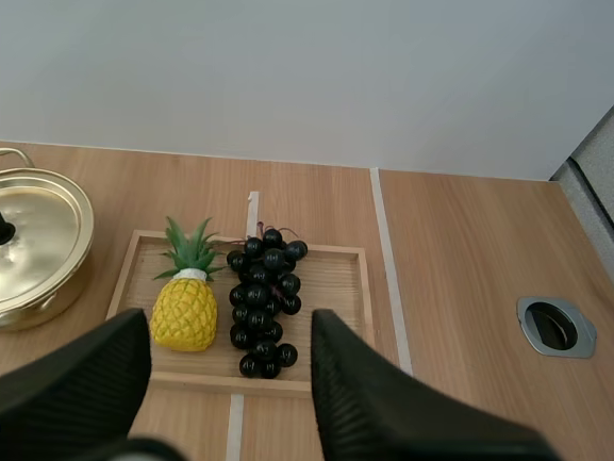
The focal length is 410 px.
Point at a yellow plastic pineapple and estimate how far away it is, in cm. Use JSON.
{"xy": [184, 311], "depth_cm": 36.1}
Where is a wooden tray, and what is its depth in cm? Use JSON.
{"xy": [333, 272], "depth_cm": 46.1}
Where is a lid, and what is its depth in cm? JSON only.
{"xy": [12, 229], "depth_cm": 38.3}
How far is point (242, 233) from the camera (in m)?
0.496
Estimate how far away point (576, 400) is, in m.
0.400
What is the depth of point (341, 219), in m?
0.518
